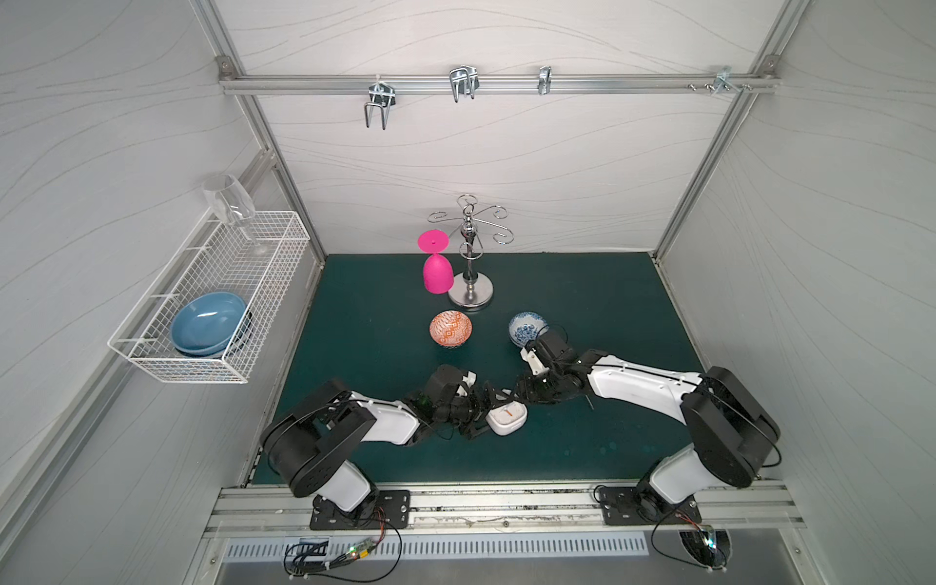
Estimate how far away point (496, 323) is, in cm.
99.1
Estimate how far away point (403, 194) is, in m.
1.065
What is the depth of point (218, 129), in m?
0.769
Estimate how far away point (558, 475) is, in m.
0.795
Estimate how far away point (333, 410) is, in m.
0.518
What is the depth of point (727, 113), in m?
0.897
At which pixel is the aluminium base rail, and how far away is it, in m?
(434, 506), 0.761 m
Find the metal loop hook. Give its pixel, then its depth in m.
(464, 81), 0.777 m
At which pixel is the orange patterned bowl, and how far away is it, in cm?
(452, 328), 102.3 cm
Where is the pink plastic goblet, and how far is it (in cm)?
(439, 275), 92.5 cm
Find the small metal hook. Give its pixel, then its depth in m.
(545, 83), 0.794 m
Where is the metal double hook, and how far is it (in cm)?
(382, 94), 79.5 cm
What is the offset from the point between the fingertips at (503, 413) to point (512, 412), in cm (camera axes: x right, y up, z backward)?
2.2, 0.0, -0.6
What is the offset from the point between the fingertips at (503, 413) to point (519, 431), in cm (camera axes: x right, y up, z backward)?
3.9, -4.4, -0.2
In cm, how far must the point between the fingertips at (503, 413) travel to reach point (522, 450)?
9.4
